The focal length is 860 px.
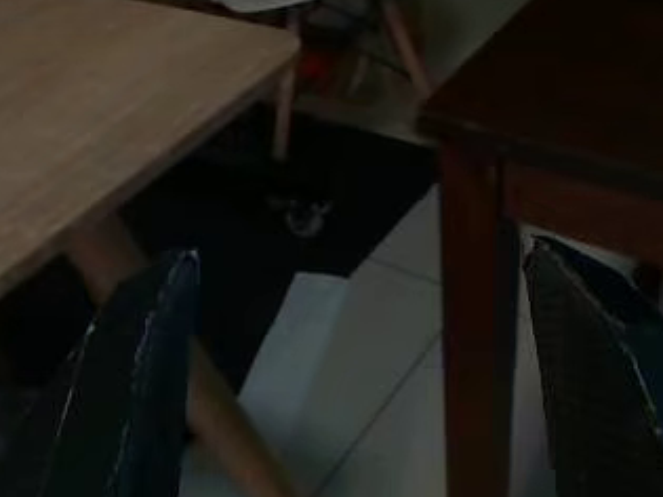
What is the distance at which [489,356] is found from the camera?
0.59m

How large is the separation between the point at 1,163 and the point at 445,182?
249 millimetres

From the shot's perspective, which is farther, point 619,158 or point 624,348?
point 619,158

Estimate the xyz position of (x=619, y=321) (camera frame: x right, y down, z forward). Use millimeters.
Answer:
(28, 7, 87)

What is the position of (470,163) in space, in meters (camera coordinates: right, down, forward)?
(0.078, -0.049, 0.490)

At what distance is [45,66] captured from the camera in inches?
20.67

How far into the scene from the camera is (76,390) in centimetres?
7.9

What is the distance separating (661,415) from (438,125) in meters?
0.42

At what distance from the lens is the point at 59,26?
1.882 feet

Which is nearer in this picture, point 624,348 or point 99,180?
point 624,348

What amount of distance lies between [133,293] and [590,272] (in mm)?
50

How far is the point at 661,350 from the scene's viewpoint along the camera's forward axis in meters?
0.08

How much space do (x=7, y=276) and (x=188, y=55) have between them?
20.0cm

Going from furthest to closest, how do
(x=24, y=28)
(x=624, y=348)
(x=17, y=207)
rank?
(x=24, y=28), (x=17, y=207), (x=624, y=348)

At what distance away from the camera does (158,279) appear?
0.318ft

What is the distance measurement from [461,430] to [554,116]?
0.901 feet

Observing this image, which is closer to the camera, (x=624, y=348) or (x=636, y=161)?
(x=624, y=348)

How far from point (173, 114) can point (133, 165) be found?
0.05 metres

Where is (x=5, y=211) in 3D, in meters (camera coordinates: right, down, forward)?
(-0.157, -0.018, 0.410)

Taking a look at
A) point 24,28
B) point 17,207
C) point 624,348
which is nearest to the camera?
point 624,348

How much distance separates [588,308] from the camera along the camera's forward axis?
92mm

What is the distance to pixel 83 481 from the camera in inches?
2.78

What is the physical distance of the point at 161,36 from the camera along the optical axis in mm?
544
